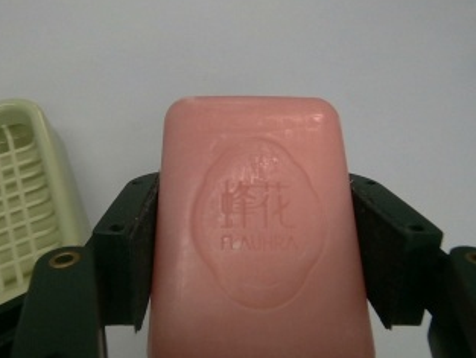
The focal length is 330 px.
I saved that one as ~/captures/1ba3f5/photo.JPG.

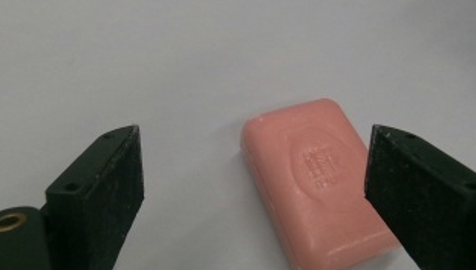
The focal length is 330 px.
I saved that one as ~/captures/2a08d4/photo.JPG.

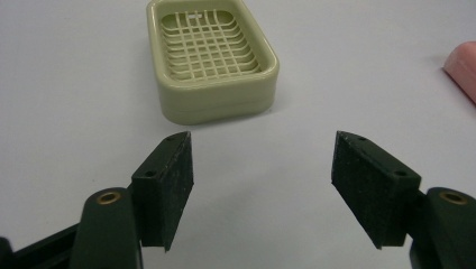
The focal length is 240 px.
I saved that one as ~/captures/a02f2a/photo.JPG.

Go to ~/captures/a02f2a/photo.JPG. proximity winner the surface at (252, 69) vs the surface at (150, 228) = surface at (150, 228)
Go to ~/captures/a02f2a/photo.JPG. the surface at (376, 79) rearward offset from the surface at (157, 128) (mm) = 46
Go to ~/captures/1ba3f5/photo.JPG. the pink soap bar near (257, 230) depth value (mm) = 79
